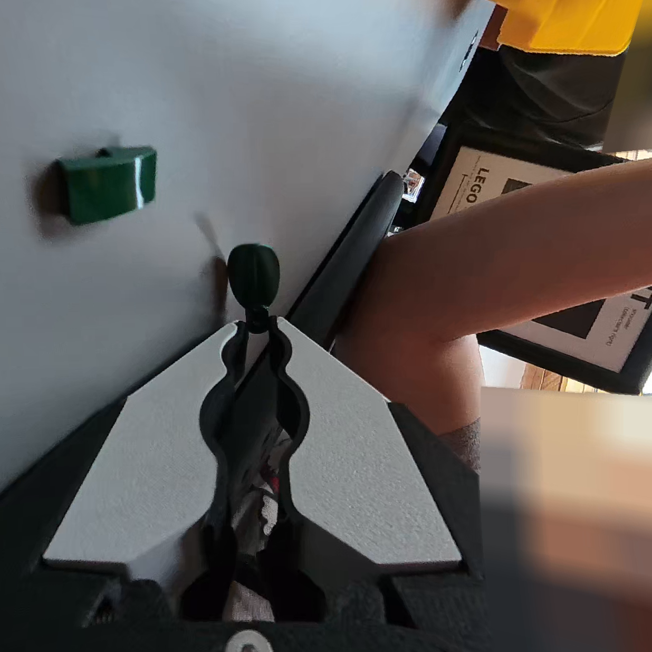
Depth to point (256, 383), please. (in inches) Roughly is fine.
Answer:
~8 inches
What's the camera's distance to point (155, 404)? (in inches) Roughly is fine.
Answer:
~4 inches
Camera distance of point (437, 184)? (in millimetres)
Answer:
~590 millimetres
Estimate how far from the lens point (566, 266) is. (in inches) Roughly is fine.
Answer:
~10 inches
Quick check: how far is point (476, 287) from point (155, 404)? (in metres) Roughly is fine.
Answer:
~0.24 metres
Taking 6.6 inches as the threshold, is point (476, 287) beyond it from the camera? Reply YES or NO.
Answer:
YES
